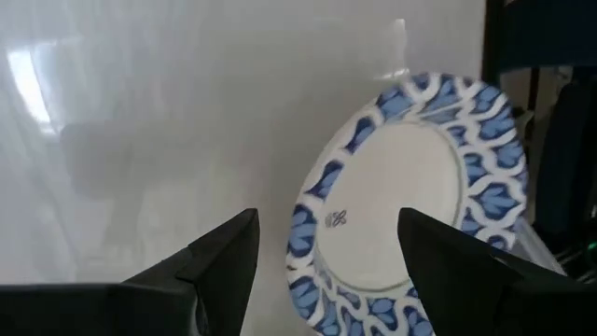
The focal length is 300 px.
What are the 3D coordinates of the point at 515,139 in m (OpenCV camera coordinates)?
(0.138, -0.020, 0.192)

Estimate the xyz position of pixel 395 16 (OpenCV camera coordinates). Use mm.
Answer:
(63, -104, 202)

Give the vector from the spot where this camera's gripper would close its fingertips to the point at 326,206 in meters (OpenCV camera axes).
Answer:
(0.006, 0.004, 0.082)

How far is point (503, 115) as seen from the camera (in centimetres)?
18.3

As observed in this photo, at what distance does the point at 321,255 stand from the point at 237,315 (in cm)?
11.7

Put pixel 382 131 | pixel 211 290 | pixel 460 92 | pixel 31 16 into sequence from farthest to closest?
pixel 382 131 > pixel 460 92 > pixel 31 16 > pixel 211 290

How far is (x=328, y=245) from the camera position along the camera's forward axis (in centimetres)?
19.7

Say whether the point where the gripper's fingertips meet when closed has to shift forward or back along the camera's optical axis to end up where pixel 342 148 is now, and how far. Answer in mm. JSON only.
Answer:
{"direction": "forward", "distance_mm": 33}

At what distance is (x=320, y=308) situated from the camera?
15.9 cm

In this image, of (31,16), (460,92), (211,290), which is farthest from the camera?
(460,92)

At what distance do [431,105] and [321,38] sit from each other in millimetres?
75

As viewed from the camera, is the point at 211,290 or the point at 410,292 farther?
the point at 410,292

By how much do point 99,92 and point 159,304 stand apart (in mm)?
123

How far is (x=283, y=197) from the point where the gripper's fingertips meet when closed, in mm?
77

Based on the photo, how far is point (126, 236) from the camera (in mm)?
147

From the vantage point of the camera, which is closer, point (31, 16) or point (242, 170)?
point (31, 16)

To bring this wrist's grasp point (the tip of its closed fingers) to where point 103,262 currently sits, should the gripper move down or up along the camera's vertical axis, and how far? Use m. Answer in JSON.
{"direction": "down", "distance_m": 0.025}

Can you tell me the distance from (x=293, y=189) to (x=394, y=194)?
77 millimetres

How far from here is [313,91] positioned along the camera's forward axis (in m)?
0.182

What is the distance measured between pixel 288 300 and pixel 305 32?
0.543 feet

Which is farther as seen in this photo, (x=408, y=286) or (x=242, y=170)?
(x=408, y=286)

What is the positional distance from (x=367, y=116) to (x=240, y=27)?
0.081 metres

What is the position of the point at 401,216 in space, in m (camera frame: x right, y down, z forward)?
(0.035, 0.016, 0.104)

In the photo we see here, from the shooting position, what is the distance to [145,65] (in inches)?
5.46

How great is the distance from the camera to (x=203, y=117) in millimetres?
155

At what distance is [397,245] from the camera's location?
22.3 cm

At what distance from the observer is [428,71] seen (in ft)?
0.737
